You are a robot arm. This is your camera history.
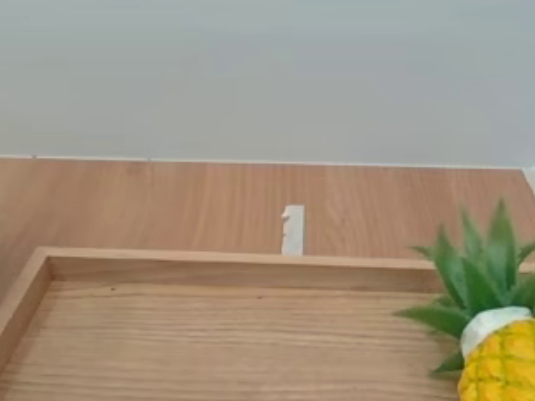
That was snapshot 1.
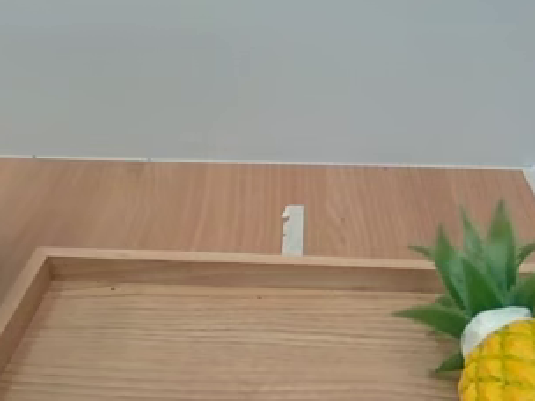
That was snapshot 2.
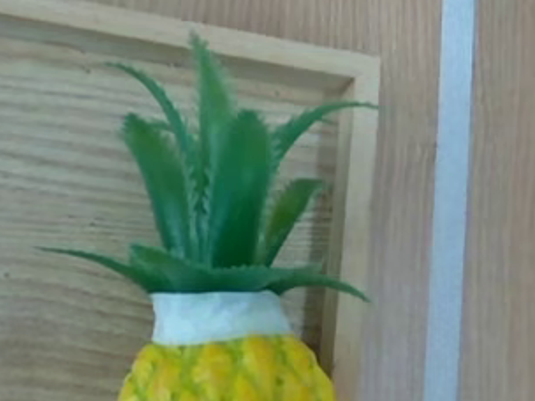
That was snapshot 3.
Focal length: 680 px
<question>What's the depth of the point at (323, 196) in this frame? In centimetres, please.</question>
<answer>around 21 centimetres</answer>
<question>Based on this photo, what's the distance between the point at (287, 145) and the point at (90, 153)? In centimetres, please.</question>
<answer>around 7 centimetres</answer>
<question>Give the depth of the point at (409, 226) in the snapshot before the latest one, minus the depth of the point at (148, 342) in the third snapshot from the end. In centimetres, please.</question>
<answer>10 centimetres</answer>
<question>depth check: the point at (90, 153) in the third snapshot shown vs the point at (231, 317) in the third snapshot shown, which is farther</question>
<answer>the point at (90, 153) in the third snapshot shown</answer>
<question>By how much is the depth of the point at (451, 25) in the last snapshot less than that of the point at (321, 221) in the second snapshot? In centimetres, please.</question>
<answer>17 centimetres</answer>
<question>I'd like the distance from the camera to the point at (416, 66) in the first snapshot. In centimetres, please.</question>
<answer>around 44 centimetres</answer>
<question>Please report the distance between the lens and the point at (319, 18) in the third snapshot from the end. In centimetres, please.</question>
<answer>around 43 centimetres</answer>
